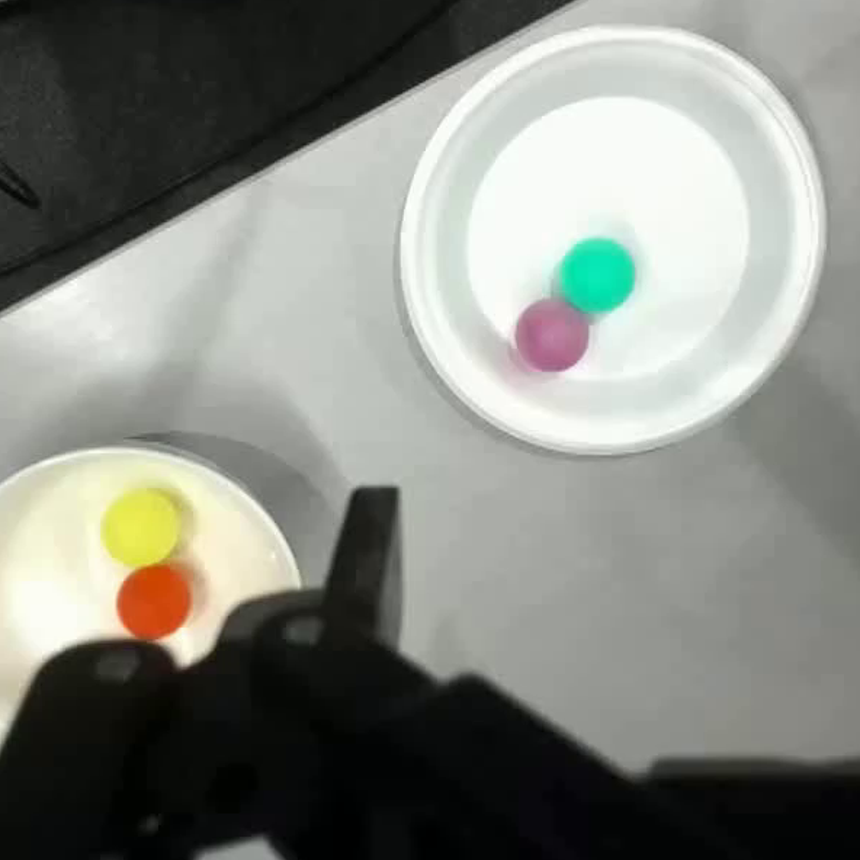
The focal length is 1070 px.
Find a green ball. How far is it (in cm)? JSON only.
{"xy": [597, 265], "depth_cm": 54.0}
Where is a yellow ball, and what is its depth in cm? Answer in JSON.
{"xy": [140, 530], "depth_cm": 55.1}
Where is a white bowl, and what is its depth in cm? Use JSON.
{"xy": [623, 138], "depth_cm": 55.7}
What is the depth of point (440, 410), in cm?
59.3
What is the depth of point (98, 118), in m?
1.270
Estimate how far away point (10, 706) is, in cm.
54.6
